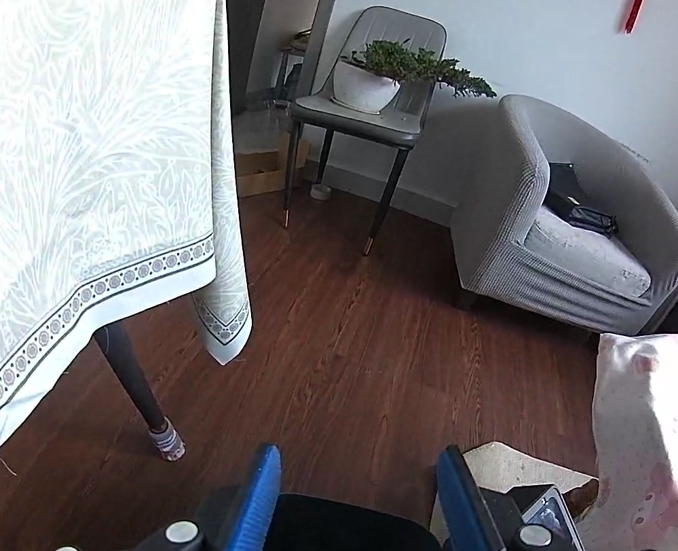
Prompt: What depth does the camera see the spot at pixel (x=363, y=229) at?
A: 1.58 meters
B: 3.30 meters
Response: A

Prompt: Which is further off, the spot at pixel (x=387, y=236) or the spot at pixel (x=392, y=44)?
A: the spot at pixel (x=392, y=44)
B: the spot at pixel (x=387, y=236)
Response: B

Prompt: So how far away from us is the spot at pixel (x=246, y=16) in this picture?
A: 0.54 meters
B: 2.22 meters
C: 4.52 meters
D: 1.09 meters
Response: B

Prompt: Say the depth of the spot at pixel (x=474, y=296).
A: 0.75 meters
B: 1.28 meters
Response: B

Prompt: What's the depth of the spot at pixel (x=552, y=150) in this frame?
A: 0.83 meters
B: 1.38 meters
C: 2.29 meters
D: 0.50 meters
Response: B

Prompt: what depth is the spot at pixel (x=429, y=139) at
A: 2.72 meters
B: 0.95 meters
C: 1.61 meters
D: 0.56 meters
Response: C

